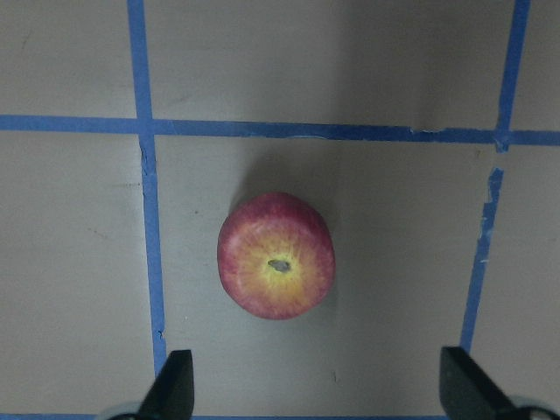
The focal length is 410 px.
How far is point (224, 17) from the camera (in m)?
0.25
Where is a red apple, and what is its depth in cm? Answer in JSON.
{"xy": [275, 244], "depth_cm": 22.7}
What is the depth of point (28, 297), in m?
0.30
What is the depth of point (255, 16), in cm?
24.6
